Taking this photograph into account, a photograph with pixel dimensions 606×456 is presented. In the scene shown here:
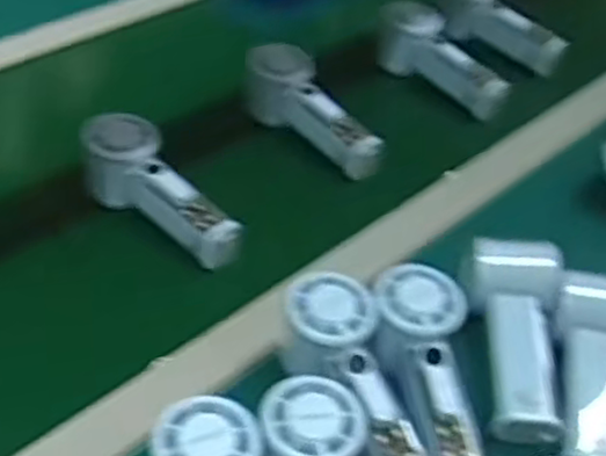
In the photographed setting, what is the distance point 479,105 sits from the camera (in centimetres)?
82.9

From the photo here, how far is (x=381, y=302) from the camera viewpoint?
554 millimetres

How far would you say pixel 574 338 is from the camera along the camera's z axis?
22.87 inches

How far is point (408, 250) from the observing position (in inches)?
26.61

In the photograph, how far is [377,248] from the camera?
691 millimetres

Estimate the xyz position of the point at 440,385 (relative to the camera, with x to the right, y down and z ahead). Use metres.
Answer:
(0.084, 0.096, 0.527)

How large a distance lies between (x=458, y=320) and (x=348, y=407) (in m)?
0.107

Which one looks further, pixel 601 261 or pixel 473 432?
pixel 601 261

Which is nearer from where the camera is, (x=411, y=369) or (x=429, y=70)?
(x=411, y=369)

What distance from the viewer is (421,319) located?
546mm

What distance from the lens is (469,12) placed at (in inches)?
34.91

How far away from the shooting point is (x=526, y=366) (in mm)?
558

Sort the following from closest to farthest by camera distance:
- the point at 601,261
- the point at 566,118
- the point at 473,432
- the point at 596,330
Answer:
the point at 473,432 < the point at 596,330 < the point at 601,261 < the point at 566,118

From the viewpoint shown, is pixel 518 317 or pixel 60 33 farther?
pixel 60 33

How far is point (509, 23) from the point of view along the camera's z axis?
2.944 ft

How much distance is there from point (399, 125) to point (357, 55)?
86 millimetres

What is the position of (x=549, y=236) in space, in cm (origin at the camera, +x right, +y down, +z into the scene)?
(22.7, 0.8, 80.6)

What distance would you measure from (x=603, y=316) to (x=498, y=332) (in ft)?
0.223

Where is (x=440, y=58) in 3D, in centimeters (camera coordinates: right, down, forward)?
(13.1, -16.1, 83.7)

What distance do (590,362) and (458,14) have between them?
447 millimetres

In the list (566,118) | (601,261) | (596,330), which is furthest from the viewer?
(566,118)

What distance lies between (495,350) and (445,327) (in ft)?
0.157
